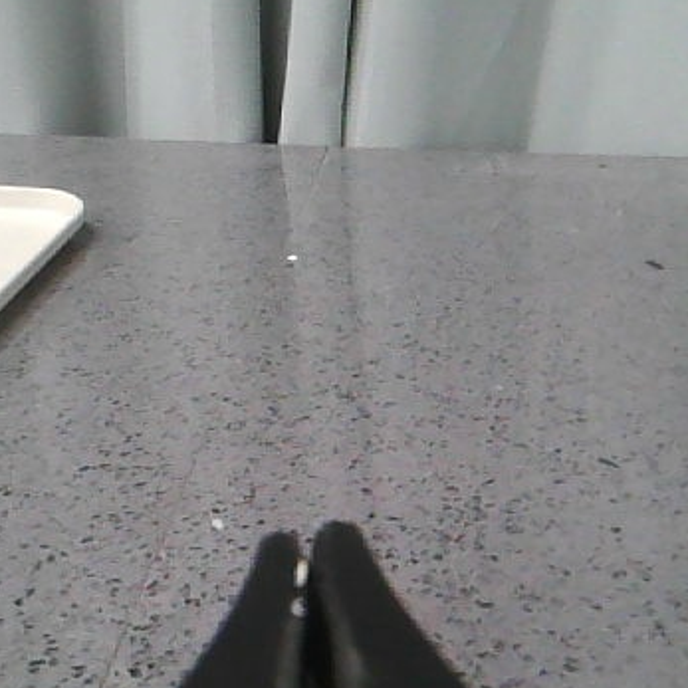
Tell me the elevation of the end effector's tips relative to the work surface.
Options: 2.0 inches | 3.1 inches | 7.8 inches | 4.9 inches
3.1 inches
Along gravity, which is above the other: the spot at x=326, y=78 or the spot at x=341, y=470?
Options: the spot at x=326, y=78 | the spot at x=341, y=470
the spot at x=326, y=78
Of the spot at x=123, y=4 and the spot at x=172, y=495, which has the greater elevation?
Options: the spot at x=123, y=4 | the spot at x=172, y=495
the spot at x=123, y=4
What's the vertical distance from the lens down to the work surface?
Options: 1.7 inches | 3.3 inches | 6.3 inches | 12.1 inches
6.3 inches
